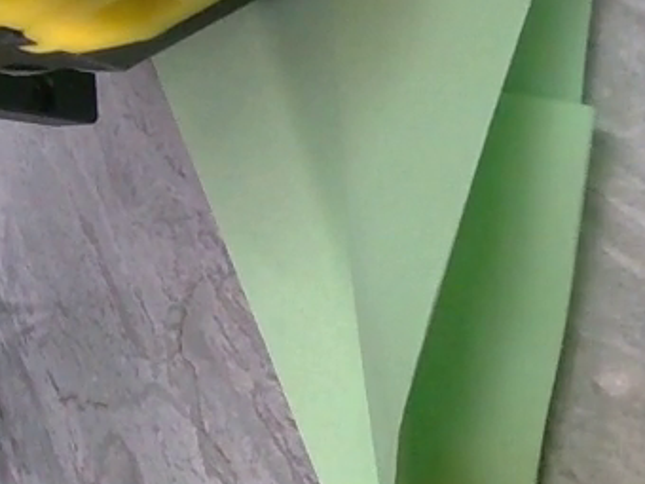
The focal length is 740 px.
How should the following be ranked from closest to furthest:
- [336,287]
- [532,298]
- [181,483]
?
[532,298]
[336,287]
[181,483]

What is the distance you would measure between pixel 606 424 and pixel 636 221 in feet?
0.073

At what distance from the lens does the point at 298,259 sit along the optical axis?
0.383 feet

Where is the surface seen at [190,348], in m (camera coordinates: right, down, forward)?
(-0.027, 0.022, 0.154)

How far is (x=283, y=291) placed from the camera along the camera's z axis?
0.121 m

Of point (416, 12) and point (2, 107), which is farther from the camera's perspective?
point (2, 107)

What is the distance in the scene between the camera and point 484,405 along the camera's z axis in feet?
0.285

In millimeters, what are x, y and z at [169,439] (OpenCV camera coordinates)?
(-33, 43, 165)

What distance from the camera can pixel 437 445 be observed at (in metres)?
0.093

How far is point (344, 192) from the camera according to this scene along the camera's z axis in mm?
105

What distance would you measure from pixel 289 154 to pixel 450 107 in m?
0.036

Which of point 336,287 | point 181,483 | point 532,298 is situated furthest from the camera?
point 181,483

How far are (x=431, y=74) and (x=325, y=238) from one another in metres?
0.032

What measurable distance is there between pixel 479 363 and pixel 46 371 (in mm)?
180

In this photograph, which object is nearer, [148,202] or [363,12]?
[363,12]

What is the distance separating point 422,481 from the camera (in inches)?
3.76

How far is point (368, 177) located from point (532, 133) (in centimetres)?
2.7

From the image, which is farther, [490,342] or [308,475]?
[308,475]

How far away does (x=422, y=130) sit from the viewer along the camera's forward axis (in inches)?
3.56

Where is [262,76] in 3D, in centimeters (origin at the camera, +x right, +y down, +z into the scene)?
(-0.9, -2.6, 12.0)

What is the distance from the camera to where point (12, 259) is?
0.252 metres

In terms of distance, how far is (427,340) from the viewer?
9.3cm

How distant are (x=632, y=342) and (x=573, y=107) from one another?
0.025 m
